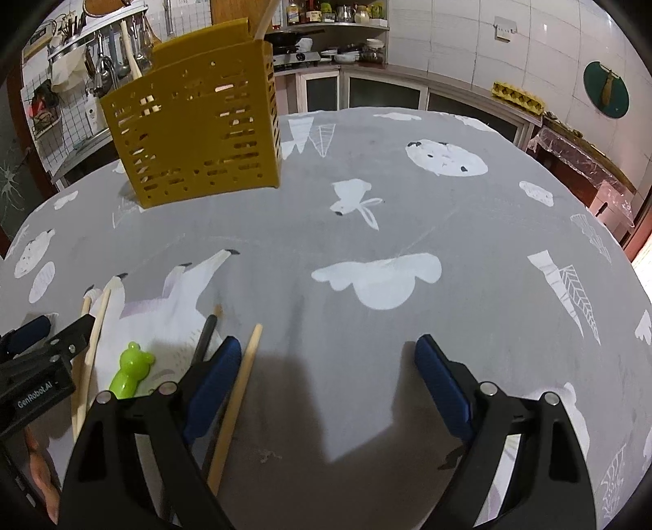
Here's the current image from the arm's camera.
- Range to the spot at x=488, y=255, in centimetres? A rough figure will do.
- Roughly 16 centimetres from the viewpoint.
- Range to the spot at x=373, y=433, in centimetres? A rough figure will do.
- Roughly 9 centimetres from the viewpoint.
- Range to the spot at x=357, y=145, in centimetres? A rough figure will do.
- Roughly 26 centimetres from the viewpoint.
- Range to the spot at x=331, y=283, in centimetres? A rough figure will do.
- Roughly 14 centimetres from the viewpoint.
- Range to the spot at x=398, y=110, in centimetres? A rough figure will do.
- Roughly 35 centimetres from the viewpoint.
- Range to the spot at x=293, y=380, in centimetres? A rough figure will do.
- Roughly 11 centimetres from the viewpoint.
